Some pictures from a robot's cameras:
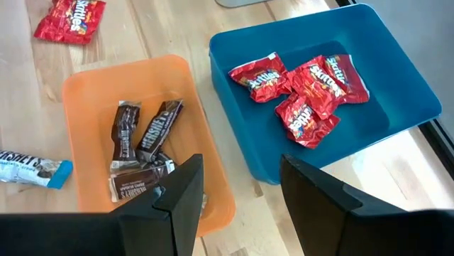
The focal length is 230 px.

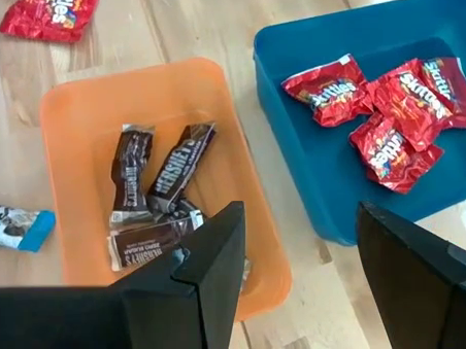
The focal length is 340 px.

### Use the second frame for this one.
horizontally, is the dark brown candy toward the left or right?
left

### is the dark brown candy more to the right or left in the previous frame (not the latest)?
left

